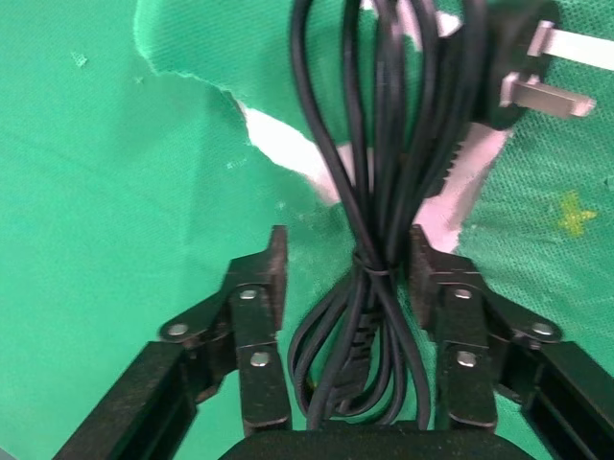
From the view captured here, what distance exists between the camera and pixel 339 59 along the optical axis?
14.9 cm

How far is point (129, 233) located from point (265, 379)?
0.555 ft

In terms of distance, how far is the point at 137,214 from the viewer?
0.738 feet

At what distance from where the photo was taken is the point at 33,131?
0.229 meters

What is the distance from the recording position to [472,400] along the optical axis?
84mm

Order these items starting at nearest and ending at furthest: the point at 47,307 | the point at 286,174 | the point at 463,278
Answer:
1. the point at 463,278
2. the point at 286,174
3. the point at 47,307

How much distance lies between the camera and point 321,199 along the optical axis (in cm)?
18.6

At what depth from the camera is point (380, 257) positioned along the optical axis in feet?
0.518

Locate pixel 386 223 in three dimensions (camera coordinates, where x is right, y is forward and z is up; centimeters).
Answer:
(3.0, 15.5, 0.2)

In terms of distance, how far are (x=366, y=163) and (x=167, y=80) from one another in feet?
0.336

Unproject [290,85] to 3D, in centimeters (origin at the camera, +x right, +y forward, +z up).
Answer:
(-0.6, 16.4, 5.6)

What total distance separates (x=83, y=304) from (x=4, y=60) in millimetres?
143

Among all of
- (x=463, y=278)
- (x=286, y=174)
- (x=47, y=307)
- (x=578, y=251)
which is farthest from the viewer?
(x=47, y=307)

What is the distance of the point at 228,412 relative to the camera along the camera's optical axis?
249 millimetres

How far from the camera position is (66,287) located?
26.7 centimetres

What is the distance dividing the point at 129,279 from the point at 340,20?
0.183 m

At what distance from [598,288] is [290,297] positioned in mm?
134

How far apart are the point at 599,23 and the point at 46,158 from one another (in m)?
0.259

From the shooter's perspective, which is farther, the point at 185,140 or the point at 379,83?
the point at 185,140

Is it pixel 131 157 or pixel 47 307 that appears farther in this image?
pixel 47 307

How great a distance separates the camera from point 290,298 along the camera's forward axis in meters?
0.212

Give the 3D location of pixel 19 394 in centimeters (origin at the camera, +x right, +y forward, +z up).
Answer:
(-22.6, 33.2, -13.0)

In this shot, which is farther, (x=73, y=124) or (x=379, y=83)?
(x=73, y=124)
